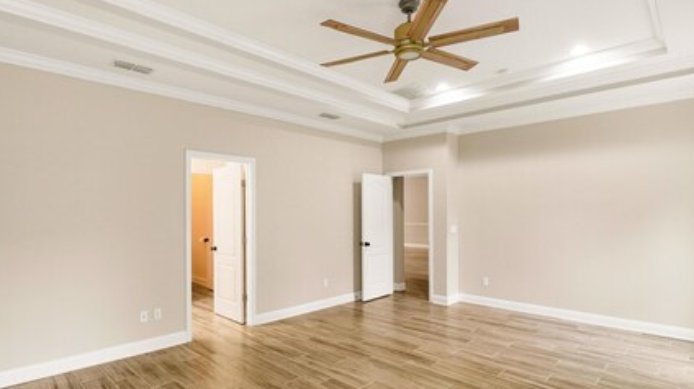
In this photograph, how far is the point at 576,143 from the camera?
17.1ft

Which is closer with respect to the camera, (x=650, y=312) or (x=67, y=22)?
(x=67, y=22)

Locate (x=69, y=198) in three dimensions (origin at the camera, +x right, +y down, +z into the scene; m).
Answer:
(-2.63, 0.04, 3.48)

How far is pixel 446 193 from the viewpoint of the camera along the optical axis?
20.0 ft

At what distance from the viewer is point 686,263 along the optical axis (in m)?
4.44

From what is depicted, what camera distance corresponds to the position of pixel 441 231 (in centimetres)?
614

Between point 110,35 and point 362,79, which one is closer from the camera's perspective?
point 110,35

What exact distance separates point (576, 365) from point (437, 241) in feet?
8.96

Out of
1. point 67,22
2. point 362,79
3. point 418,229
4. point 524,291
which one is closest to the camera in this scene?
point 67,22

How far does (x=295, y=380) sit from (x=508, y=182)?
13.9ft

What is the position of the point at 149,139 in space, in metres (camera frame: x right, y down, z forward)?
(-2.16, -0.59, 4.03)

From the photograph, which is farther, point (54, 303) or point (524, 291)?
point (524, 291)

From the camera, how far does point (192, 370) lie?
3523 millimetres

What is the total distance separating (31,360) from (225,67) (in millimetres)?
3207

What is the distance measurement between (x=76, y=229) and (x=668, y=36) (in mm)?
5589

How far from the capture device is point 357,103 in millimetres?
5250

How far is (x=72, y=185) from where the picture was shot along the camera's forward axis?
3.50 metres

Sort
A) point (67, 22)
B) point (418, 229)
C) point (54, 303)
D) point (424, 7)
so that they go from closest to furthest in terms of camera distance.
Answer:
point (424, 7) < point (67, 22) < point (54, 303) < point (418, 229)

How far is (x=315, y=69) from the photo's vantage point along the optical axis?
161 inches

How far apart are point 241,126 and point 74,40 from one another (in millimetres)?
2067

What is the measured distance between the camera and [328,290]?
5.95 metres

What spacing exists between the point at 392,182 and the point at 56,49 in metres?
5.19

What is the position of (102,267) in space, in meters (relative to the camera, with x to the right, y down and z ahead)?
(-2.44, 0.72, 3.65)
